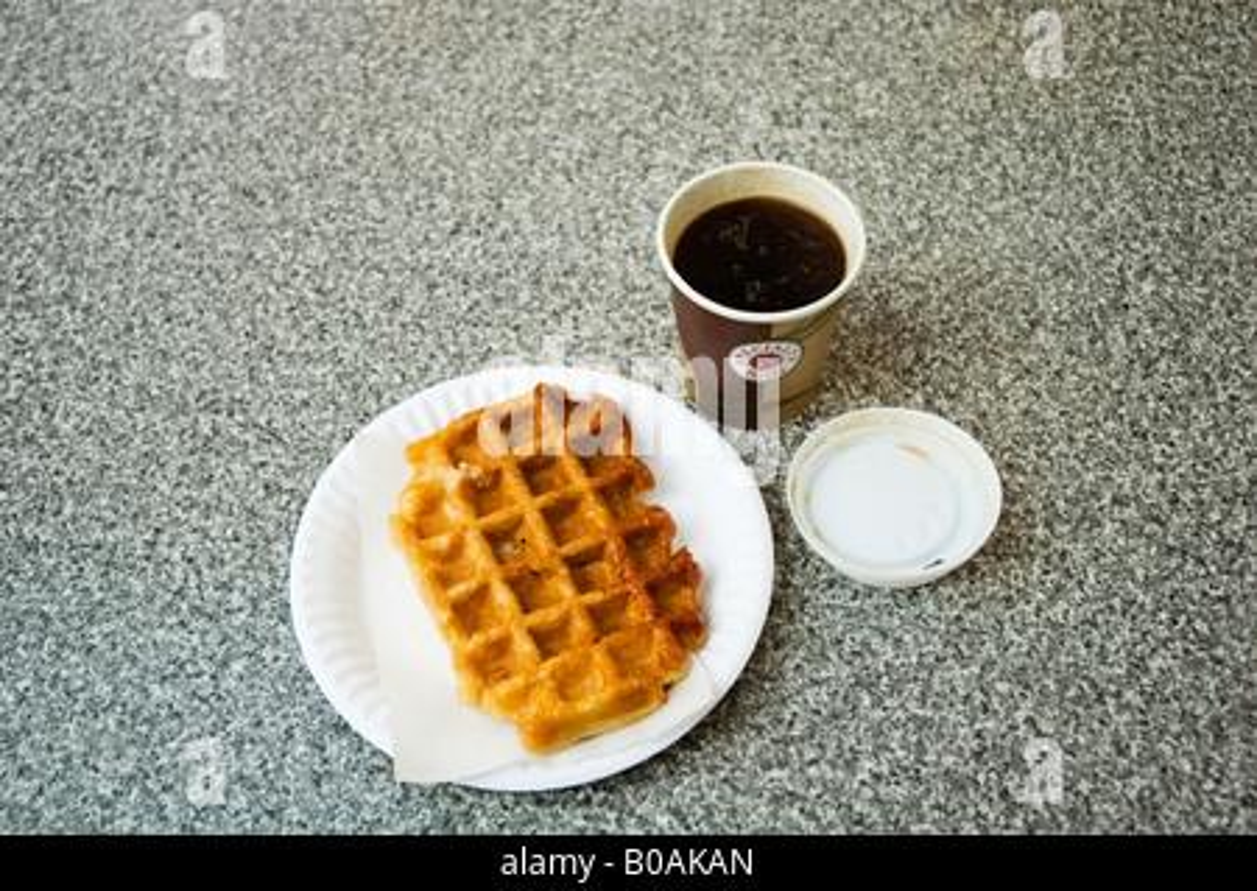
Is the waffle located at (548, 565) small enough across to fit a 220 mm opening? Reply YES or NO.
YES
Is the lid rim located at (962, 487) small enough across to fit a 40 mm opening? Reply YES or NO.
NO
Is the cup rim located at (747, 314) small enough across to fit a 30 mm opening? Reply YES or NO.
NO
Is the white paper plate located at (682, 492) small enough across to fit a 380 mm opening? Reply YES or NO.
YES
